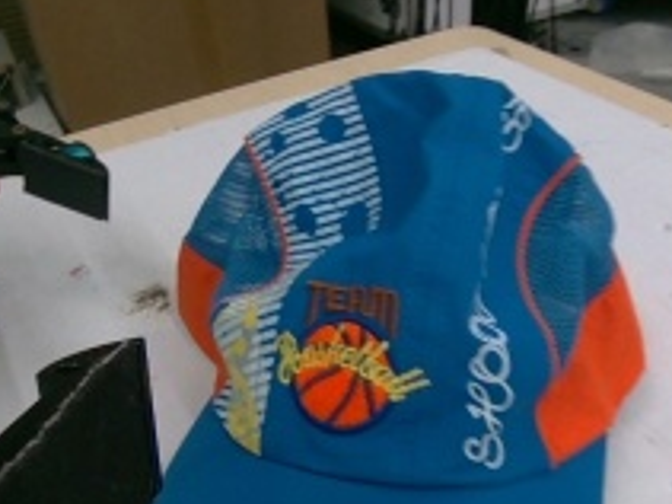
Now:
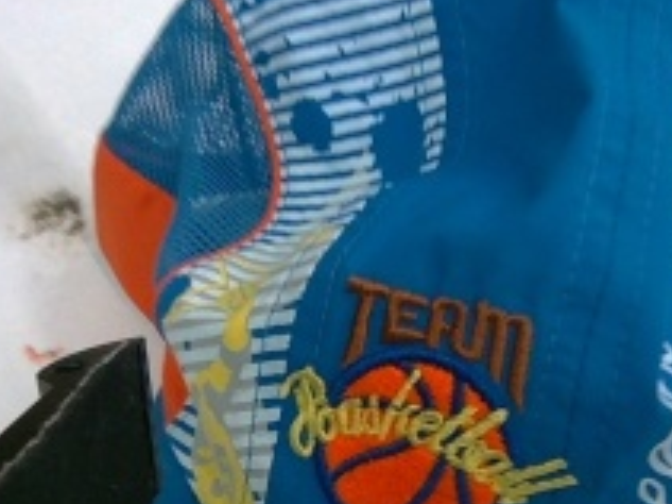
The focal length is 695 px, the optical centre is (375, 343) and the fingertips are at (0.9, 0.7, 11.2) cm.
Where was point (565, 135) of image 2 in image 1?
[415, 201]
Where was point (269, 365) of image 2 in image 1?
[267, 333]
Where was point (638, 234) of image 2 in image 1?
[454, 246]
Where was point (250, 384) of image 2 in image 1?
[257, 346]
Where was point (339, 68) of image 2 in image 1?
[320, 186]
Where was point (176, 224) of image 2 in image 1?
[223, 279]
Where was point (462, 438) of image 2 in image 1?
[366, 361]
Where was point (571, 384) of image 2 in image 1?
[419, 325]
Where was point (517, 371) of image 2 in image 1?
[392, 320]
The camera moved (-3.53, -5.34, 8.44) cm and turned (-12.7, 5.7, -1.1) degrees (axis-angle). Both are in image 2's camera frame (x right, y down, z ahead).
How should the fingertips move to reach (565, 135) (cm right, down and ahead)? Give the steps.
Same point in image 1: (415, 201)
Lens distortion: small
Without the rotation = (415, 201) rotated by (12.7, -5.7, 1.1) degrees = (350, 30)
Disparity in x = 350 − 565 = -215 px
Pixels from centre = 350 − 375 = -25 px
Depth = (focal length × move right − pixels from centre × move ahead) ÷ disparity = (695 × (-3.53) − (-25) × 8.44) ÷ (-215) = (-2453.35 − (-211)) ÷ (-215) = -2242.35 ÷ (-215) = 10.4 cm
Right of the camera = (x − centre x) × depth ÷ focal length = (565 − 375) × 10.4 ÷ 695 = 2.8 cm
Down from the camera = (y − centre y) × depth ÷ focal length = (135 − 343) × 10.4 ÷ 695 = -3.1 cm
From the fingertips = (right, down, depth) − fingertips = (2.8, -3.1, 10.4) − (0.9, 0.7, 11.2) = (1.9, -3.8, -0.8) cm
If I closed now, would that point be between the fingertips? no
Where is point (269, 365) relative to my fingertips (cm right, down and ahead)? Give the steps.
Same point in image 1: (267, 333)
Lens distortion: small
Without the rotation = (267, 333) rotated by (12.7, -5.7, 1.1) degrees = (192, 171)
Disparity in y = 171 − 365 = -194 px
Pixels from centre = 171 − 343 = -172 px
Depth = (focal length × move down − pixels from centre × move ahead) ÷ disparity = (695 × (-5.34) − (-172) × 8.44) ÷ (-194) = (-3711.3 − (-1451.68)) ÷ (-194) = -2259.62 ÷ (-194) = 11.6 cm
Right of the camera = (x − centre x) × depth ÷ focal length = (269 − 375) × 11.6 ÷ 695 = -1.8 cm
Down from the camera = (y − centre y) × depth ÷ focal length = (365 − 343) × 11.6 ÷ 695 = 0.4 cm
From the fingertips = (right, down, depth) − fingertips = (-1.8, 0.4, 11.6) − (0.9, 0.7, 11.2) = (-2.7, -0.3, 0.4) cm
If I closed now, would that point be between the fingertips? maybe
